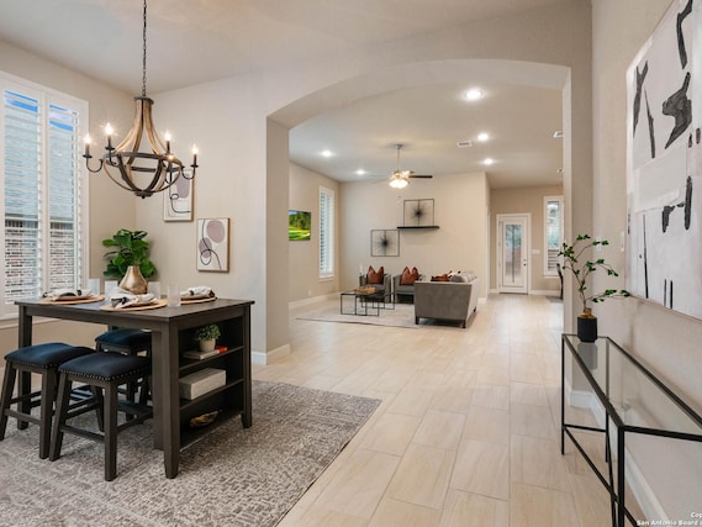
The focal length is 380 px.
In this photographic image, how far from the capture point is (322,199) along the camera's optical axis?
9502mm

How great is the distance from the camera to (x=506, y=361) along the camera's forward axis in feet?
13.9

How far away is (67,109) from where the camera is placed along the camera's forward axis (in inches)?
156

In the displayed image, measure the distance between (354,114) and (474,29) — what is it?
2300 mm

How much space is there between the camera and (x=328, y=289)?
31.3ft

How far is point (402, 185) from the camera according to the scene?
270 inches

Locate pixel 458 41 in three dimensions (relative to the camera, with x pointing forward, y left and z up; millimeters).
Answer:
(3264, -921, 1906)

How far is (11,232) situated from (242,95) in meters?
2.61

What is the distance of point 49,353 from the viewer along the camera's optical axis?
224 cm

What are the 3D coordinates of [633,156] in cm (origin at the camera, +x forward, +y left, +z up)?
(184, -136, 52)

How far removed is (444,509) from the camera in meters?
1.76

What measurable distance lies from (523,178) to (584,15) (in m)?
7.14

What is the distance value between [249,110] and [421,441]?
3650 mm

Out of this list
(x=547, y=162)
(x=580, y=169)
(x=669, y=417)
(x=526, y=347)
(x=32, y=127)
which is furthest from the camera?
(x=547, y=162)

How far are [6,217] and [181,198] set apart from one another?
158 centimetres

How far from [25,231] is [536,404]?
15.9 ft

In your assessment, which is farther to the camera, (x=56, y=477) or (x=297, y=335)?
(x=297, y=335)

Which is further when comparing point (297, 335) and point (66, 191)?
point (297, 335)

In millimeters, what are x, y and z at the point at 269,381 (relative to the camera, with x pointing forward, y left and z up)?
(3502, 753, -1096)

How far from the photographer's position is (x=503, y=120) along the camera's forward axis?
5.48m

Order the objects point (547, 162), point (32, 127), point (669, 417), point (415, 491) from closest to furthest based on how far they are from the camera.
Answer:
point (669, 417) < point (415, 491) < point (32, 127) < point (547, 162)

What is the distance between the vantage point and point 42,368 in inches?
85.6

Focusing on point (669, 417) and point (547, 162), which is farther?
point (547, 162)
